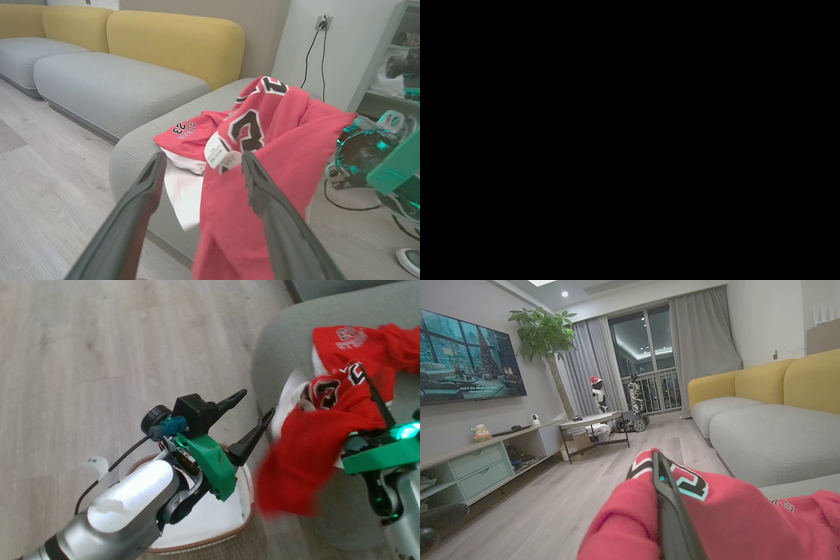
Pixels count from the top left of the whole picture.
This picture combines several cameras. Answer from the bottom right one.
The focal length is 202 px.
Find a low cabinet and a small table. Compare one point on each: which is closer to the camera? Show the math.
Low cabinet: at (472, 459), depth ≈ 148.1 cm
Small table: at (593, 421), depth ≈ 223.1 cm
Comparison: 148.1 < 223.1
Closer to the camera: low cabinet
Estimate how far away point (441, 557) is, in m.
1.107
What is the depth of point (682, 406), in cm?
374.1
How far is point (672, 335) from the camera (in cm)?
359.9
